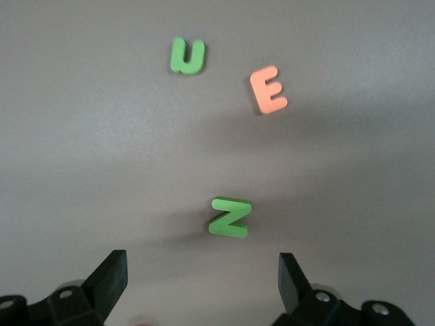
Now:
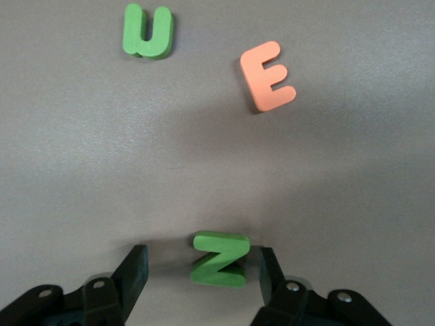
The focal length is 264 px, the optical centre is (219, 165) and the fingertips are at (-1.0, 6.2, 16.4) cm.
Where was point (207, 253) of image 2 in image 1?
[221, 212]
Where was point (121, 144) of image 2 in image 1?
[164, 132]
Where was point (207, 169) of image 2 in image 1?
[223, 153]
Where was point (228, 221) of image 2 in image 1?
[237, 190]
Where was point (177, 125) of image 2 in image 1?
[203, 121]
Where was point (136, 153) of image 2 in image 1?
[173, 139]
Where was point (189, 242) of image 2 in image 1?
[209, 203]
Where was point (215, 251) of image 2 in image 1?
[226, 210]
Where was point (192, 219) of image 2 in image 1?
[211, 187]
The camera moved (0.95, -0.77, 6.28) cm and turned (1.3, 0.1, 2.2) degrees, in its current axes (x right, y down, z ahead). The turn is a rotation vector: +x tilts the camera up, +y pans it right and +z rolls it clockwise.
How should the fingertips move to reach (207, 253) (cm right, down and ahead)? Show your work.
Same point in image 1: (221, 212)
Lens distortion: small
Without the rotation = (221, 212) rotated by (-1.3, -0.1, -2.2) degrees = (222, 218)
Disparity in y = 218 - 253 = -35 px
Pixels from centre = 218 - 165 = 53 px
Depth = (focal length · move down - pixels from centre · move ahead) / disparity = (264 · (-0.77) - 53 · 6.28) / (-35) = (-203.28 - 332.84) / (-35) = -536.12 / (-35) = 15.3 cm
Right of the camera = (x - centre x) · depth / focal length = (207 - 219) · 15.3 / 264 = -0.7 cm
Down from the camera = (y - centre y) · depth / focal length = (253 - 165) · 15.3 / 264 = 5.1 cm
From the fingertips = (right, down, depth) - fingertips = (-0.7, 5.1, 15.3) - (-1.0, 6.2, 16.4) = (0.3, -1.1, -1.1) cm
Between the fingers? maybe
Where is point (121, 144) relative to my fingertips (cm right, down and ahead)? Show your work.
Same point in image 1: (164, 132)
Lens distortion: small
Without the rotation = (164, 132) rotated by (-1.3, -0.1, -2.2) degrees = (163, 140)
Disparity in x = 163 - 121 = 42 px
Pixels from centre = 163 - 219 = -56 px
Depth = (focal length · move right - pixels from centre · move ahead) / disparity = (264 · 0.95 - (-56) · 6.28) / 42 = (250.8 - (-351.68)) / 42 = 602.48 / 42 = 14.3 cm
Right of the camera = (x - centre x) · depth / focal length = (121 - 219) · 14.3 / 264 = -5.3 cm
Down from the camera = (y - centre y) · depth / focal length = (144 - 165) · 14.3 / 264 = -1.1 cm
From the fingertips = (right, down, depth) - fingertips = (-5.3, -1.1, 14.3) - (-1.0, 6.2, 16.4) = (-4.3, -7.3, -2.1) cm
Between the fingers? no
